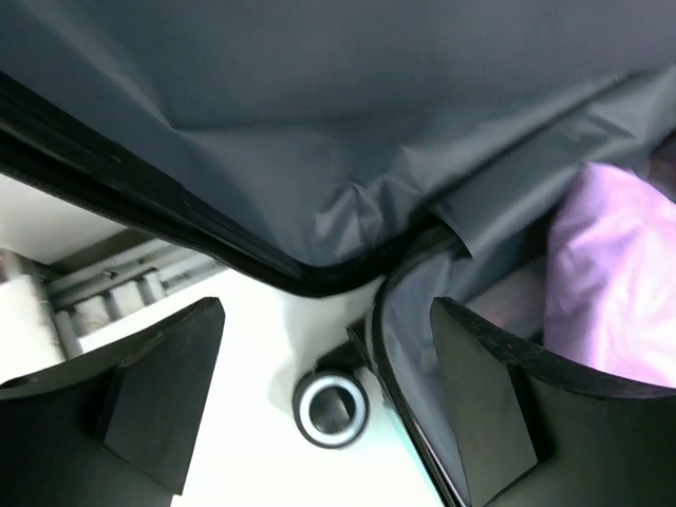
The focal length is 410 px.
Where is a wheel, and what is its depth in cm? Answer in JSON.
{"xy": [330, 398], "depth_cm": 29.4}
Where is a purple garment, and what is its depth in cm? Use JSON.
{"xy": [611, 264], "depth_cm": 26.6}
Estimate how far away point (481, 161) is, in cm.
27.8
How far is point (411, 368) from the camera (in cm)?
25.7
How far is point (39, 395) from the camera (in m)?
0.062
